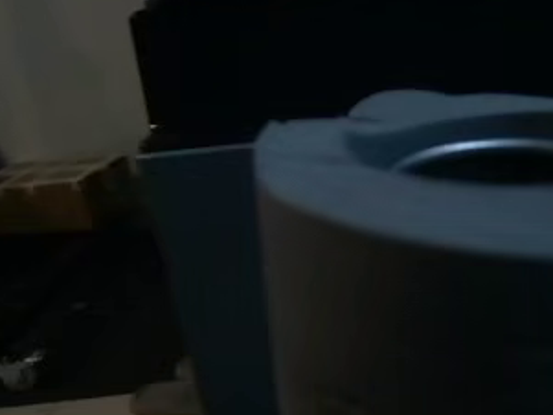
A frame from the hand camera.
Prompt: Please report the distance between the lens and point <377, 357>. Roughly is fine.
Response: About 7 cm.

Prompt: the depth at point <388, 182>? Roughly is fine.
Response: The camera is 6 cm from point <388, 182>.

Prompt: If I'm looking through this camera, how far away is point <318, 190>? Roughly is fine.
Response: Maybe 6 cm.

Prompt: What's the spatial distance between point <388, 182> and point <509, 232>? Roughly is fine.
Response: It's about 1 cm.

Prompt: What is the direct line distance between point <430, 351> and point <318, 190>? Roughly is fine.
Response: It comes to 2 cm.

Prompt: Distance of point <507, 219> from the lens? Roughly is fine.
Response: Point <507, 219> sits about 6 cm away.

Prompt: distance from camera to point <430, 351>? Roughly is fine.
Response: Maybe 6 cm.

